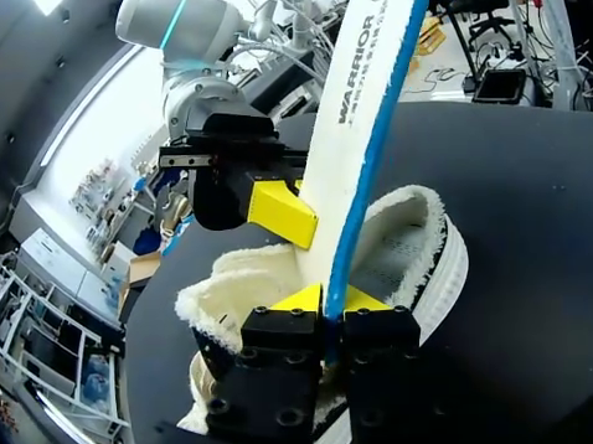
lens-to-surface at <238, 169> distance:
163 millimetres.
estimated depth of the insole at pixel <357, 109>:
89 millimetres.
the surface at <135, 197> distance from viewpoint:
3756 millimetres.
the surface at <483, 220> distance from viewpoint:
151 millimetres.
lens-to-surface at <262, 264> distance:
146 millimetres.
